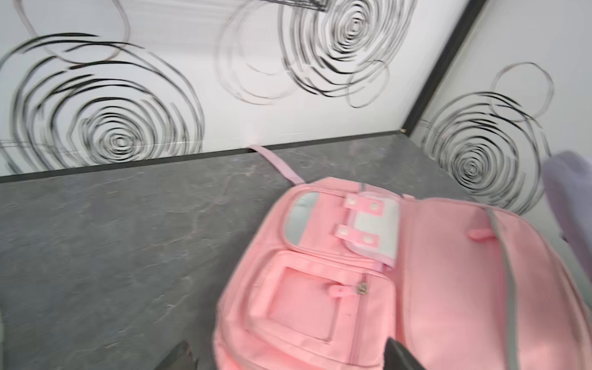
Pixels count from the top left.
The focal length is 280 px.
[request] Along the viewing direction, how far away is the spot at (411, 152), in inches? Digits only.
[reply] 30.4
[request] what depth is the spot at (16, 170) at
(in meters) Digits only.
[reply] 0.463
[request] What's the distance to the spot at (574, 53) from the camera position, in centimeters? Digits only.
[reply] 56.0
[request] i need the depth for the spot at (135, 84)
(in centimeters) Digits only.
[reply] 47.7
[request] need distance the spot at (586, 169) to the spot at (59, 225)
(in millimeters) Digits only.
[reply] 566
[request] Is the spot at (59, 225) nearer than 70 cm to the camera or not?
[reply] Yep
